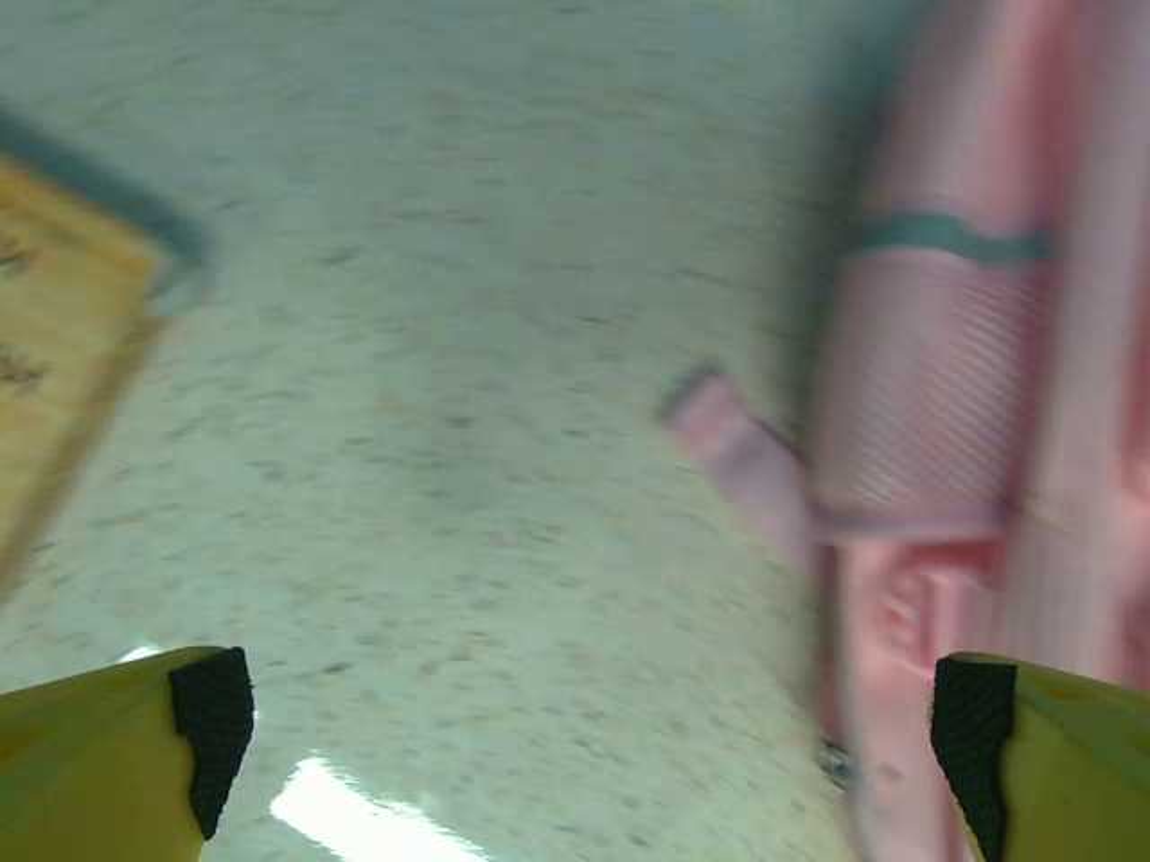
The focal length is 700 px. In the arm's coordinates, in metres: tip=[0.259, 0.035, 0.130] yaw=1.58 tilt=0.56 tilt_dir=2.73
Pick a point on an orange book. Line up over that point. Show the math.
Orange book: at (63, 342)
Going straight down, the gripper lands at: (488, 557)
Error right in the picture ≈ -0.106 m
Error up in the picture ≈ 0.059 m
Picture right, in the arm's axes = (cos(yaw), sin(yaw)) = (cos(1.58), sin(1.58)) = (-0.009, 1.000)
Picture up, in the arm's axes = (-sin(yaw), cos(yaw)) = (-1.000, -0.009)
Move = error right · picture right + error up · picture up = -0.106 · (-0.009, 1.000) + 0.059 · (-1.000, -0.009) = (-0.058, -0.107) m
Target = tip + move = (0.259, 0.035) + (-0.058, -0.107) = (0.201, -0.072) m
Length of the move = √((-0.058)² + (-0.107)²) = 0.122 m
Lined up to begin with (within 0.02 m)? 0.122 ≥ 0.02, so no
